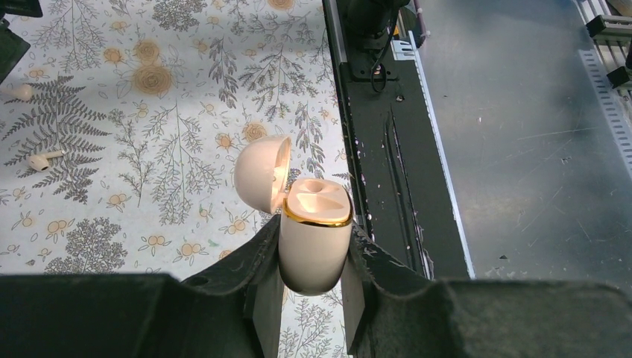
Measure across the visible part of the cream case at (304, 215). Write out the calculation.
Actual size ≈ 5.1 cm
Endpoints: (263, 137), (338, 279)
Apparent size = √((338 − 263)² + (279 − 137)²) = 161 px
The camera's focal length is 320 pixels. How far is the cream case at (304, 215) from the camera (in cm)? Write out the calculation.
Distance from the camera = focal length × actual size / apparent size = 320 × 5.1 / 161 = 10.1 cm
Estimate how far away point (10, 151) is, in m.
0.334
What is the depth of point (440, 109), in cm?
47.1
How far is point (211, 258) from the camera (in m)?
0.346
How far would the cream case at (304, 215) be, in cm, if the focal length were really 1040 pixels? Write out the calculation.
Distance from the camera = focal length × actual size / apparent size = 1040 × 5.1 / 161 = 32.9 cm
